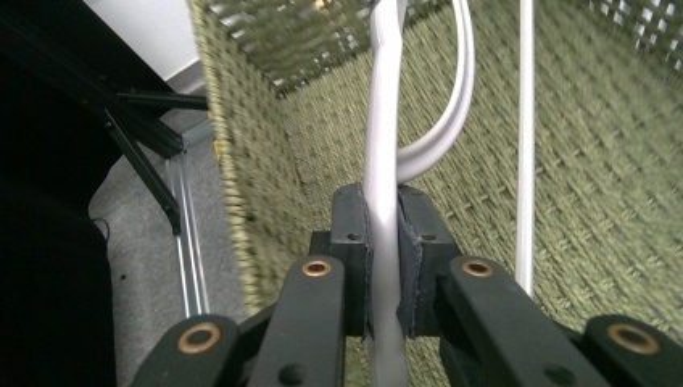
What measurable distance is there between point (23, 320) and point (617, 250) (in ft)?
3.986

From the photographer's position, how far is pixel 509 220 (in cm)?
21.9

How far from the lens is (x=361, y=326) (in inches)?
3.17

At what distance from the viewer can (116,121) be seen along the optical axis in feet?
3.479

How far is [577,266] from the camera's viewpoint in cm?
19.7

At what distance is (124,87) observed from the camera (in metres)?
1.075

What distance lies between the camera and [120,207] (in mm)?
1303

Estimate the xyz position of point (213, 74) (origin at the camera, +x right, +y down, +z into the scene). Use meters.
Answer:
(-0.072, -0.067, 0.196)

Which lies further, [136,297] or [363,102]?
[136,297]

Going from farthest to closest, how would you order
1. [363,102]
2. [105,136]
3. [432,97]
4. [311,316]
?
[105,136], [363,102], [432,97], [311,316]

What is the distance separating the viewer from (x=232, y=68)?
0.787 feet

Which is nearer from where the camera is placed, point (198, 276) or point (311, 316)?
point (311, 316)

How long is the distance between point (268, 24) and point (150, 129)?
1.066 m

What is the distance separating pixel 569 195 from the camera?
0.213 metres

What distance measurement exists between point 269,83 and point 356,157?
11.2 cm

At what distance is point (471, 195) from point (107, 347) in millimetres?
1236

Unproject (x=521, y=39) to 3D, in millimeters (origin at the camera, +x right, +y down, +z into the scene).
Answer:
(132, -114, 256)
